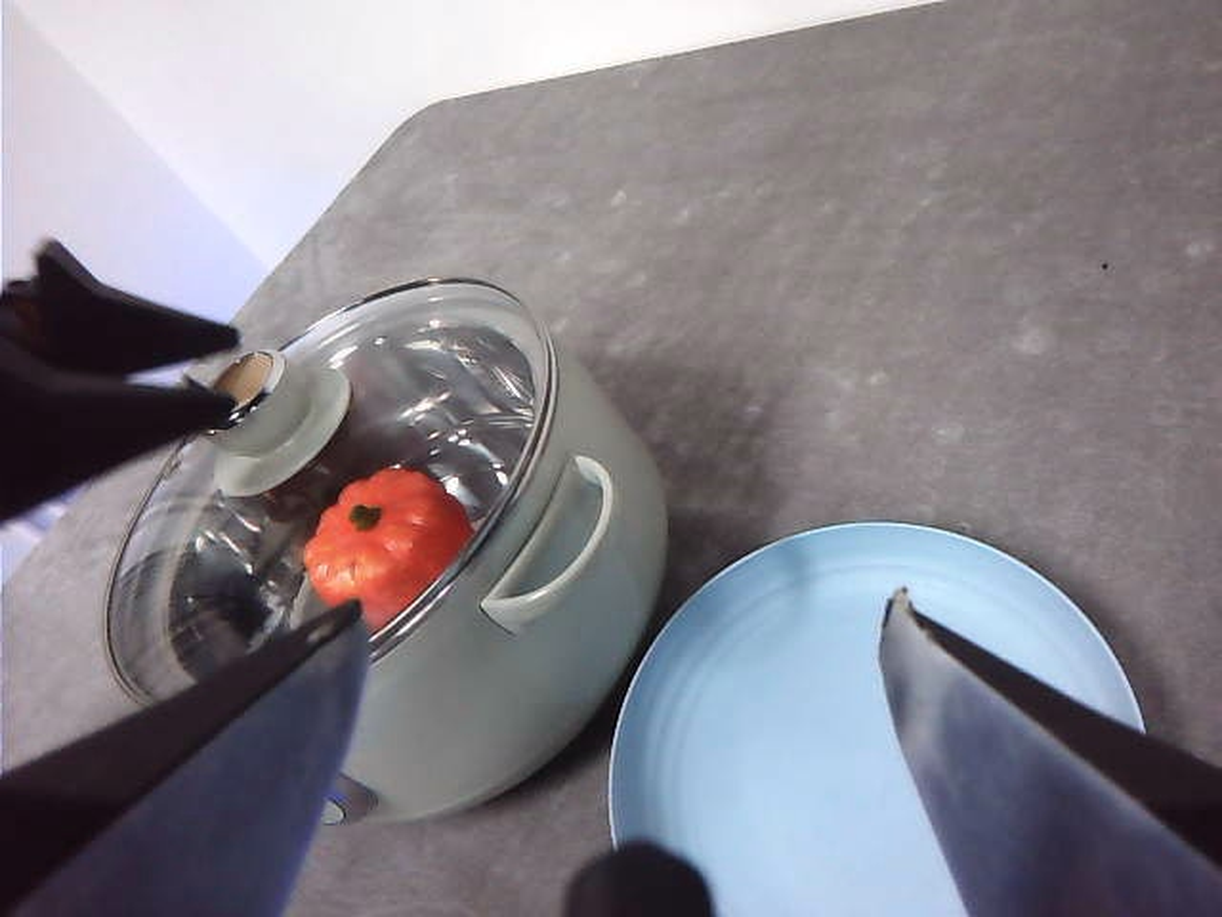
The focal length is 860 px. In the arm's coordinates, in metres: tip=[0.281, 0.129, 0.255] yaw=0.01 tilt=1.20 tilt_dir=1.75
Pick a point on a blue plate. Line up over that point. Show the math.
Blue plate: pixel (757, 763)
Where the gripper would land: below the image
Error right in the image: about -0.039 m
Error up in the image: about 0.091 m
Image right, in the arm's axes = (cos(yaw), sin(yaw)) = (cos(0.01), sin(0.01)) = (1.000, 0.010)
Image up, in the arm's axes = (-sin(yaw), cos(yaw)) = (-0.010, 1.000)
Move = error right * image right + error up * image up = -0.039 * (1.000, 0.010) + 0.091 * (-0.010, 1.000) = (-0.040, 0.091) m
Goal = tip + move = (0.281, 0.129) + (-0.040, 0.091) = (0.241, 0.220) m
Length of the move = sqrt((-0.040)^2 + 0.091^2) = 0.099 m
Lined up before moving (within 0.02 m)? 0.099 >= 0.02, so no
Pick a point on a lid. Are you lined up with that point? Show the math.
Lid: pixel (426, 377)
Where the gripper would land: below the image
Error right in the image: about -0.174 m
Error up in the image: about 0.291 m
Image right, in the arm's axes = (cos(yaw), sin(yaw)) = (cos(0.01), sin(0.01)) = (1.000, 0.010)
Image up, in the arm's axes = (-sin(yaw), cos(yaw)) = (-0.010, 1.000)
Move = error right * image right + error up * image up = -0.174 * (1.000, 0.010) + 0.291 * (-0.010, 1.000) = (-0.177, 0.289) m
Goal = tip + move = (0.281, 0.129) + (-0.177, 0.289) = (0.104, 0.418) m
Length of the move = sqrt((-0.177)^2 + 0.289^2) = 0.339 m
Lined up (within 0.02 m)? 0.339 >= 0.02, so no
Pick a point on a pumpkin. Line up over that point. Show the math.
Pumpkin: pixel (392, 530)
Where the gripper would land: below the image
Error right in the image: about -0.173 m
Error up in the image: about 0.183 m
Image right, in the arm's axes = (cos(yaw), sin(yaw)) = (cos(0.01), sin(0.01)) = (1.000, 0.010)
Image up, in the arm's axes = (-sin(yaw), cos(yaw)) = (-0.010, 1.000)
Move = error right * image right + error up * image up = -0.173 * (1.000, 0.010) + 0.183 * (-0.010, 1.000) = (-0.175, 0.181) m
Goal = tip + move = (0.281, 0.129) + (-0.175, 0.181) = (0.106, 0.310) m
Length of the move = sqrt((-0.175)^2 + 0.181^2) = 0.252 m
Lined up before moving (within 0.02 m)? 0.252 >= 0.02, so no
